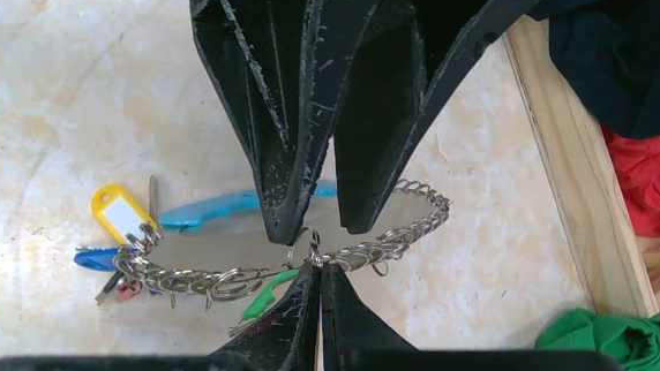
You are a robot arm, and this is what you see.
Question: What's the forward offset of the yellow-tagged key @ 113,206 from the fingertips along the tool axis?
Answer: Approximately 8.5 cm

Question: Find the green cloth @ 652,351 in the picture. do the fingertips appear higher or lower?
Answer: Higher

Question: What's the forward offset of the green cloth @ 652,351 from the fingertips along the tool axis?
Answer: Approximately 6.0 cm

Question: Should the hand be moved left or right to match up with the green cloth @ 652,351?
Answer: Right

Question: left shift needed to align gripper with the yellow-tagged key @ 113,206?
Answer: Yes

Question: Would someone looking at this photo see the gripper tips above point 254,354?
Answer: Yes

